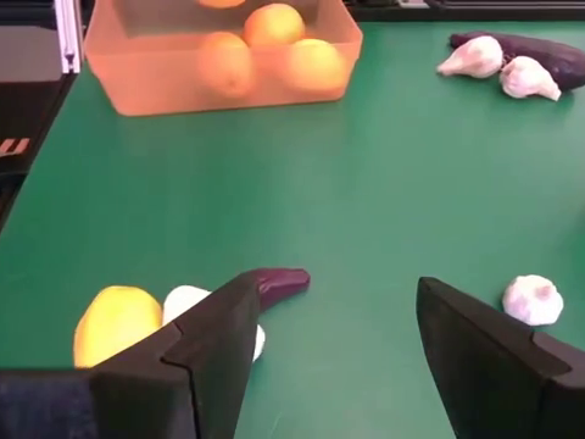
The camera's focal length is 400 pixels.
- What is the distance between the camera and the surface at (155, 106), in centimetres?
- The depth is 38.6 centimetres.
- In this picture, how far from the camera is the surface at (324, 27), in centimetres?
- Close to 44.9 centimetres.
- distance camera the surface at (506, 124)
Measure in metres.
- Somewhere near 0.400 metres.
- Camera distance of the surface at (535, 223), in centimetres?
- Close to 31.9 centimetres.
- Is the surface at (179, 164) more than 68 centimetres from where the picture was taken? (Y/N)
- N
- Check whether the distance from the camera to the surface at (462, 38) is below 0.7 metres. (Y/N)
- Y
